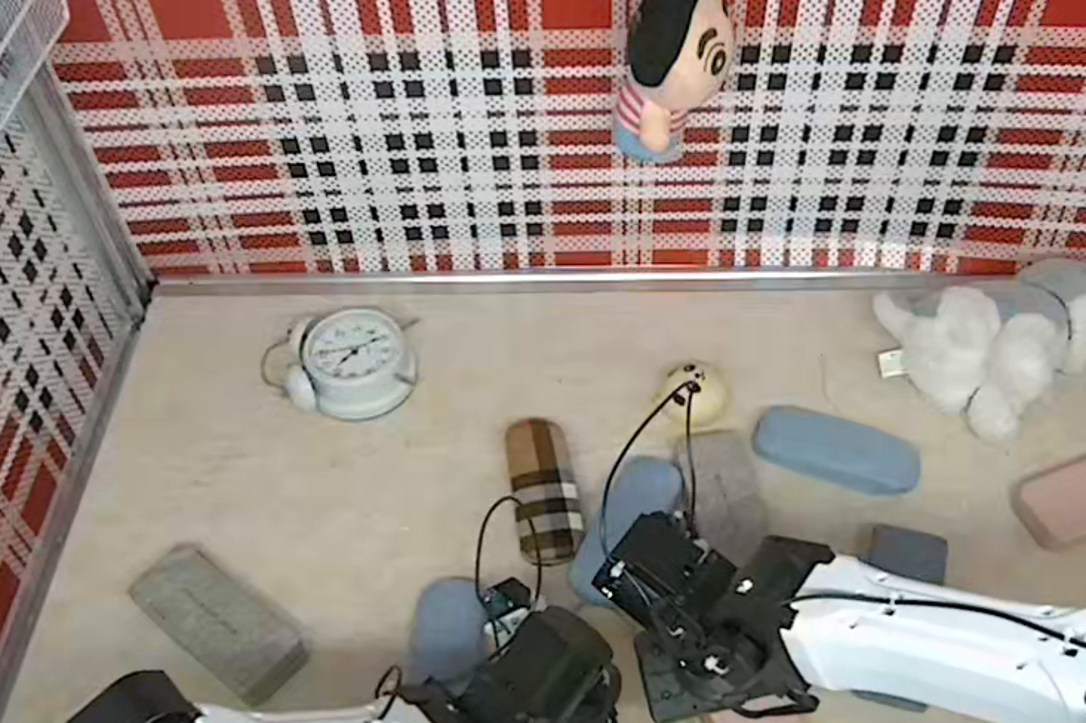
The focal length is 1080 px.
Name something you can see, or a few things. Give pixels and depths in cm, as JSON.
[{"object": "white plush toy", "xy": [983, 362], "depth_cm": 106.7}, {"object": "white alarm clock", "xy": [356, 365], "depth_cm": 110.7}]
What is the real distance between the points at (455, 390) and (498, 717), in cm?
49.5
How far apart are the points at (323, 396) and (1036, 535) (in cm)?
70.9
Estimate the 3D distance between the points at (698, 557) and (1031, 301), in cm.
56.5
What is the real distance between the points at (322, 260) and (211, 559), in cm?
40.8
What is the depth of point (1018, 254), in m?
1.258
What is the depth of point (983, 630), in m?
0.536
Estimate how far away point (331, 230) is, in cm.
124.1
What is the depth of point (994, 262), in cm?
127.4
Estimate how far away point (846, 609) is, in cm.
58.9
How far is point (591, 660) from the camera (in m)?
0.716
